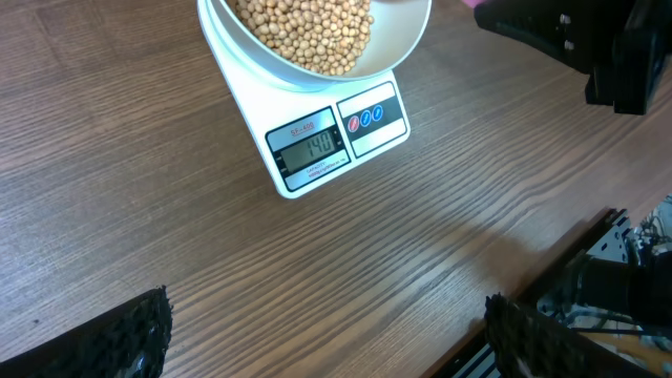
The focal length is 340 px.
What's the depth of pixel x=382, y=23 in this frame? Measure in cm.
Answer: Looks like 28.5 centimeters.
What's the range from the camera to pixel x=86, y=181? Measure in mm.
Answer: Close to 245 millimeters.
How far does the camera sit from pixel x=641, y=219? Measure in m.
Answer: 0.554 meters, roughly.
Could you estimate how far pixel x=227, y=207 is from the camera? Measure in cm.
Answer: 28.6 centimeters.
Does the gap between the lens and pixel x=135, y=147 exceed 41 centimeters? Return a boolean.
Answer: False
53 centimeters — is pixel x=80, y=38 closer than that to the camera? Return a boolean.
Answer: True
